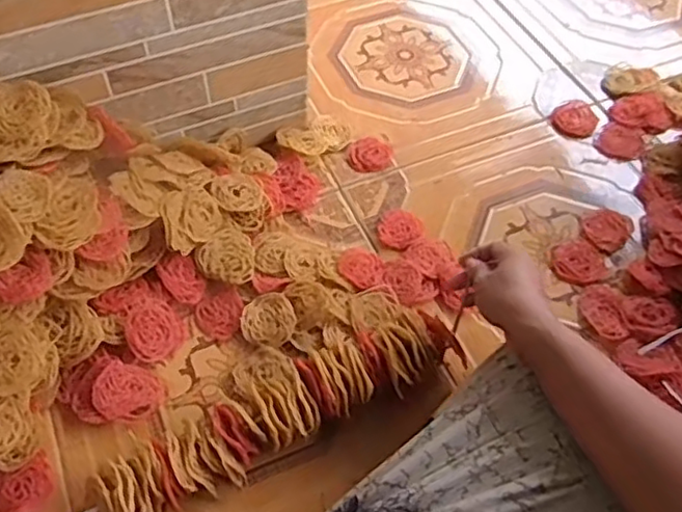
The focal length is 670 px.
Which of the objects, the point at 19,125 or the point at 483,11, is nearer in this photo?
the point at 19,125

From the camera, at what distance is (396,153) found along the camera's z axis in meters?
0.905

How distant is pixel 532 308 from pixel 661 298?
0.270 metres

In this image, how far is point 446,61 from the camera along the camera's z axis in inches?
39.97

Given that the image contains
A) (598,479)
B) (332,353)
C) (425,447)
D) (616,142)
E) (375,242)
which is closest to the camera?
(598,479)

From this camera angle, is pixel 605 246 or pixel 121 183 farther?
pixel 605 246

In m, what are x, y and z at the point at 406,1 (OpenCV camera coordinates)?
(0.105, -0.415, 1.107)

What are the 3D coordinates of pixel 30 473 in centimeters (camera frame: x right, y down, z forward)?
(-29.5, 20.6, 62.0)

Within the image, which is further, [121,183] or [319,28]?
[319,28]

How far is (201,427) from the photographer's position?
611mm

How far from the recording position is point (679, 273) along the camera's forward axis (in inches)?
29.93

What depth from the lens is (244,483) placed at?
0.626 metres

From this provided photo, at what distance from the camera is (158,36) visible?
70.6 centimetres

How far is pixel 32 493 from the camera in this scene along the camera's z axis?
61.1cm

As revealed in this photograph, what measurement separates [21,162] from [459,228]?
48.9cm

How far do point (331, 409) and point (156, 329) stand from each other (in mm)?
210

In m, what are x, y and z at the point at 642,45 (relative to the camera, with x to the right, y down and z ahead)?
(0.460, -0.323, 1.055)

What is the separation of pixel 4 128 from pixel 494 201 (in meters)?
0.567

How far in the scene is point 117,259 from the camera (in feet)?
2.185

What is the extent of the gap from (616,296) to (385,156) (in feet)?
1.088

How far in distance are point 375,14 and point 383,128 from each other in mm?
264

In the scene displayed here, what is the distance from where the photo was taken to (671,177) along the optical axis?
86.6 centimetres

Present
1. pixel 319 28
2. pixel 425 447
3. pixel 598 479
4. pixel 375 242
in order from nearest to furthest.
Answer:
1. pixel 598 479
2. pixel 425 447
3. pixel 375 242
4. pixel 319 28
